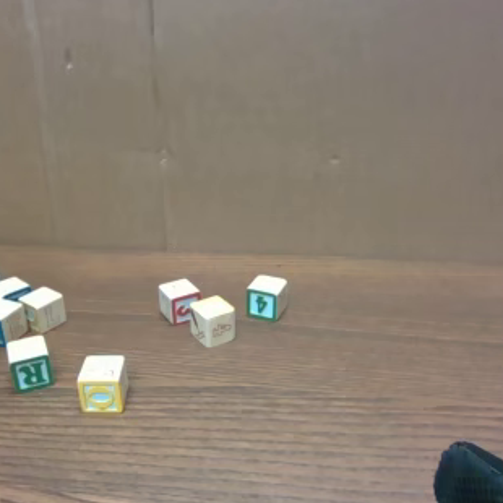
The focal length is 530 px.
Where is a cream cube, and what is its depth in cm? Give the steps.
Pixel: (213, 315)
Endpoints: (212, 297), (212, 346)
Size in pixels = 346 - 297 = 49 px
Real size: about 4.2 cm
Distance from the camera = focal length * real size / size in pixels = 530 * 4.2 / 49 = 45.4 cm
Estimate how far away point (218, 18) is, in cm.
52.2
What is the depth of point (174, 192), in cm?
61.5
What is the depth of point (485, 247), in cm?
57.0
